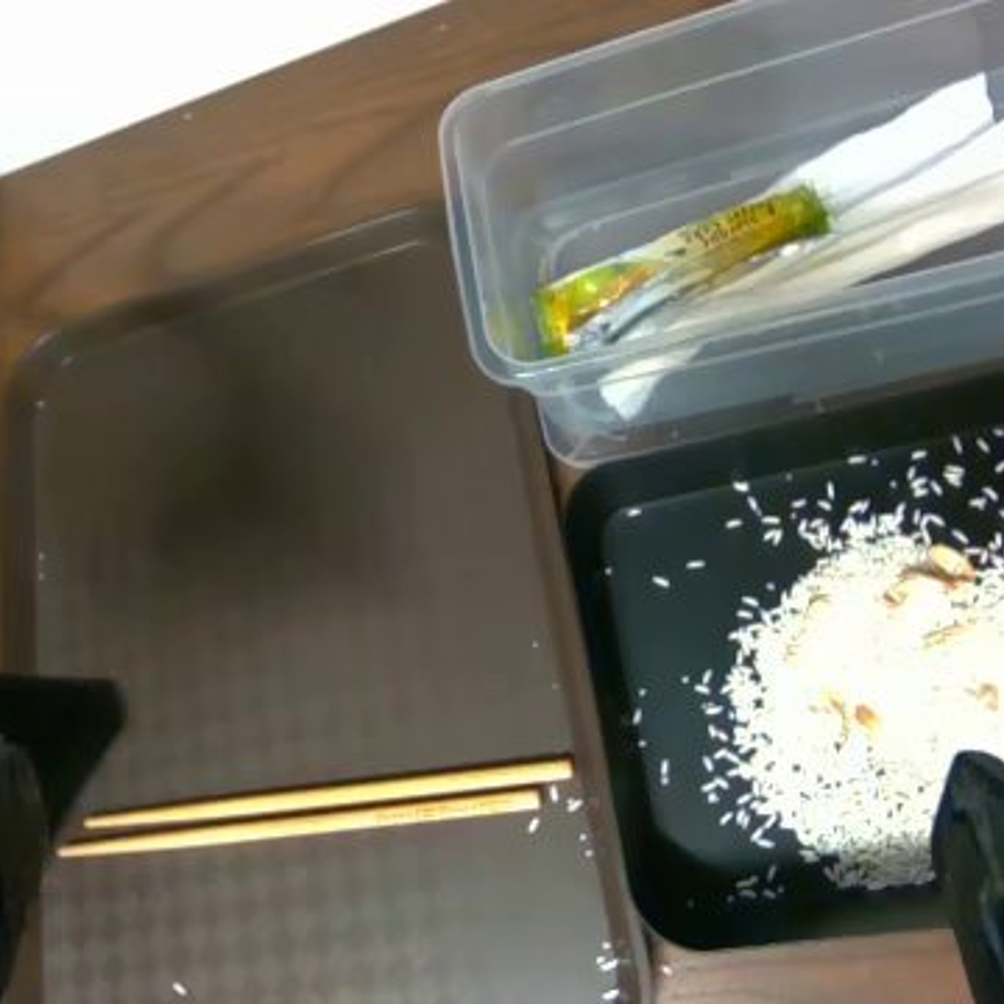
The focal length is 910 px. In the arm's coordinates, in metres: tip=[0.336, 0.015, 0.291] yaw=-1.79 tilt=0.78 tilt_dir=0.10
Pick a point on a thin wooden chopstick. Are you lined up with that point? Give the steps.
Thin wooden chopstick: pixel (481, 779)
Going straight down, the gripper lands at: (693, 793)
Error right in the image ≈ -0.089 m
Error up in the image ≈ 0.005 m
Image right, in the arm's axes = (cos(yaw), sin(yaw)) = (cos(-1.79), sin(-1.79)) = (-0.217, -0.976)
Image up, in the arm's axes = (-sin(yaw), cos(yaw)) = (0.976, -0.217)
Move = error right * image right + error up * image up = -0.089 * (-0.217, -0.976) + 0.005 * (0.976, -0.217) = (0.024, 0.086) m
Goal = tip + move = (0.336, 0.015) + (0.024, 0.086) = (0.360, 0.101) m
Length of the move = sqrt(0.024^2 + 0.086^2) = 0.089 m
Lined up (within 0.02 m)? 0.089 >= 0.02, so no
